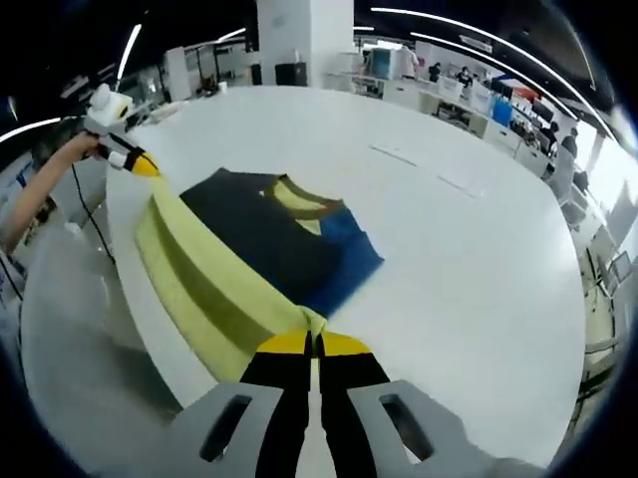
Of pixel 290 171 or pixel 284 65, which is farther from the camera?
pixel 284 65

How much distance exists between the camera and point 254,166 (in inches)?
15.86

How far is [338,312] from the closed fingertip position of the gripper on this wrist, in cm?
8.5

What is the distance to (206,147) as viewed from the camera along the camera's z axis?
1.610ft

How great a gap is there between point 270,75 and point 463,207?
3316 mm

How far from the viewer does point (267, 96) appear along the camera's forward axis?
0.895 meters

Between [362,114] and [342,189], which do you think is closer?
[342,189]

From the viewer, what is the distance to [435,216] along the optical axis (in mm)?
308

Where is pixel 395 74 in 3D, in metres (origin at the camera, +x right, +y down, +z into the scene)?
(0.859, -1.784, 1.625)

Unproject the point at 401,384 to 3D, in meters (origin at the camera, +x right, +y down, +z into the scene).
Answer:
(0.030, 0.051, 0.057)

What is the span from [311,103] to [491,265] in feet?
2.777

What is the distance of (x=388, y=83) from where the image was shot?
168.2 cm

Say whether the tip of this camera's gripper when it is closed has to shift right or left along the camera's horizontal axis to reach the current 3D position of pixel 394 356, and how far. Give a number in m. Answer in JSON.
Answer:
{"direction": "right", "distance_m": 0.067}

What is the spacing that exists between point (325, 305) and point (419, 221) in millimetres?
199

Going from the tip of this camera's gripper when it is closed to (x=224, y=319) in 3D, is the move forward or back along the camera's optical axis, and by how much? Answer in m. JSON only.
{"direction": "forward", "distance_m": 0.051}

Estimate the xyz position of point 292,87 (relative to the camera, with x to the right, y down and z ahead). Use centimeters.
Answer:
(-14.3, -96.5, 107.3)

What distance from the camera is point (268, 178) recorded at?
0.359 m

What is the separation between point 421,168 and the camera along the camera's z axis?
1.340ft

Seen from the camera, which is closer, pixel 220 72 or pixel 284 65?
pixel 284 65

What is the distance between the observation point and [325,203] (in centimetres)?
31.3

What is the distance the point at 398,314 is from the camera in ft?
0.678

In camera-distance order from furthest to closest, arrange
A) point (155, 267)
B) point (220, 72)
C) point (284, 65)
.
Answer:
point (220, 72) → point (284, 65) → point (155, 267)

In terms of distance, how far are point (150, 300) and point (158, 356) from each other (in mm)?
79

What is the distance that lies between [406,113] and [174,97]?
21.712ft

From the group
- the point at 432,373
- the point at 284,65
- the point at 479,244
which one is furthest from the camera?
the point at 284,65

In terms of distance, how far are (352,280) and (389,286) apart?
0.147 feet

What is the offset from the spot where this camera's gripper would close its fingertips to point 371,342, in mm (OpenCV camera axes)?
(45, 47, 60)
